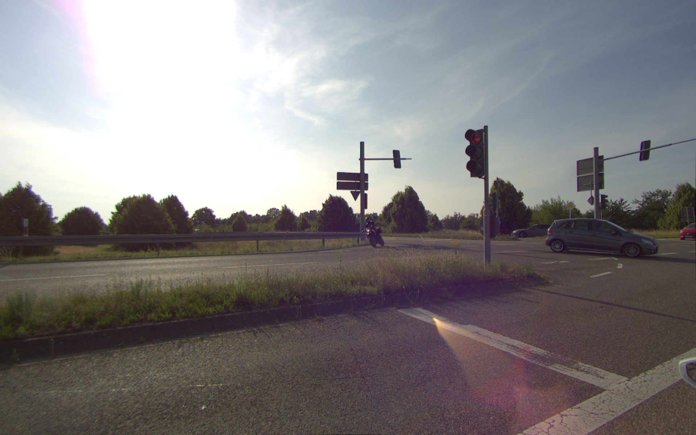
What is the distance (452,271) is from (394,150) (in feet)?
71.0

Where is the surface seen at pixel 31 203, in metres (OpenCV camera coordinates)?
(-22.52, -1.16, 25.16)

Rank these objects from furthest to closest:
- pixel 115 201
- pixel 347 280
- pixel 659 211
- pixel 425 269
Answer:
pixel 115 201, pixel 659 211, pixel 425 269, pixel 347 280

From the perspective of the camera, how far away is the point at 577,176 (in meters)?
31.4

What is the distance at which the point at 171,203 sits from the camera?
55.3 meters

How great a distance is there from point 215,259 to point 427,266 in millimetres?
7319

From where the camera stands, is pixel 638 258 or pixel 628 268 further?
pixel 638 258

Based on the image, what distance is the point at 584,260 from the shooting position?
12907 millimetres

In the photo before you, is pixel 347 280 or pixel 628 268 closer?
pixel 347 280

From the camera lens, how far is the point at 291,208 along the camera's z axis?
78.6 m

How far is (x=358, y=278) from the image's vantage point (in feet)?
23.0

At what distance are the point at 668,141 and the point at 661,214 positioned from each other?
137ft

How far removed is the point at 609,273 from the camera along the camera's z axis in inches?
383

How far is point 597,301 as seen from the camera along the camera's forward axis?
21.3 feet

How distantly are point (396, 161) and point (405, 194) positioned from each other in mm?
28944

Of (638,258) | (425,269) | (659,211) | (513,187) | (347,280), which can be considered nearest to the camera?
(347,280)

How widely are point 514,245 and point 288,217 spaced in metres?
61.9

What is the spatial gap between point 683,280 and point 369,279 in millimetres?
7860

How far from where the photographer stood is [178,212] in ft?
183

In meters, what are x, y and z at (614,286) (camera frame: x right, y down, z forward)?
(5.88, 1.41, 7.96)

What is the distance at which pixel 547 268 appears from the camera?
10579 mm

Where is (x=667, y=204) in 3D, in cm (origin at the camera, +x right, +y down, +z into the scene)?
(4913, -225, 5529)

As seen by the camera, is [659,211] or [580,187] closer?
[580,187]
